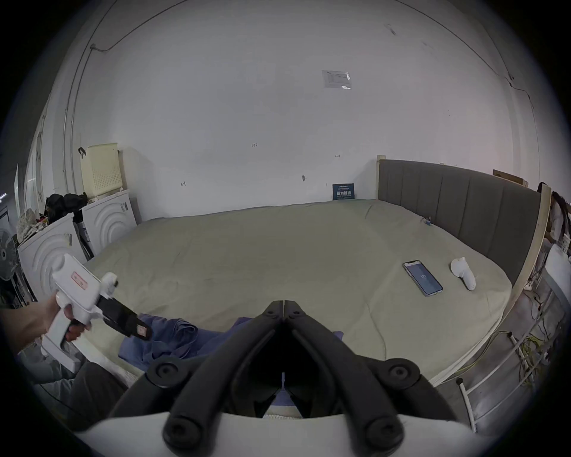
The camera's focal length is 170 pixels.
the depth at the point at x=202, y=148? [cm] 111.0 centimetres.
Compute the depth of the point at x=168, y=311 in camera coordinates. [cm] 33.4 centimetres.
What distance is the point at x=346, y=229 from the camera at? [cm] 71.0 centimetres.
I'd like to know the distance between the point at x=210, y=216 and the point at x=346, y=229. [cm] 91.3 centimetres.
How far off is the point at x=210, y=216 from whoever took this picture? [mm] 1131 millimetres.
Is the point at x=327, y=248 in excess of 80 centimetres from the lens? No.
